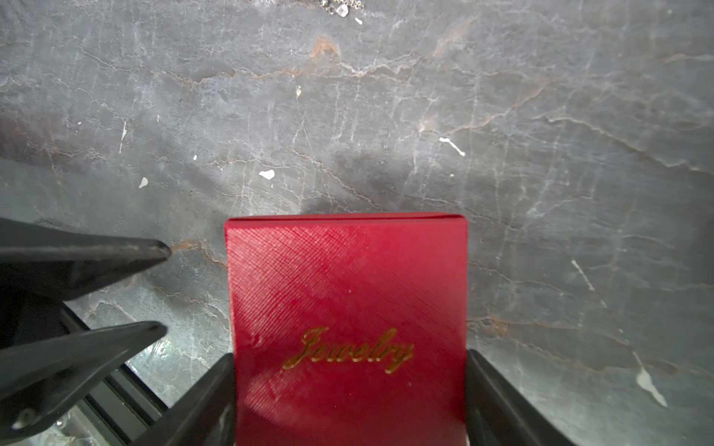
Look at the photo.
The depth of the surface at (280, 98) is 17 centimetres.
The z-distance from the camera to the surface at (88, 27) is 22 centimetres.
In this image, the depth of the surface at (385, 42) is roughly 15 centimetres.
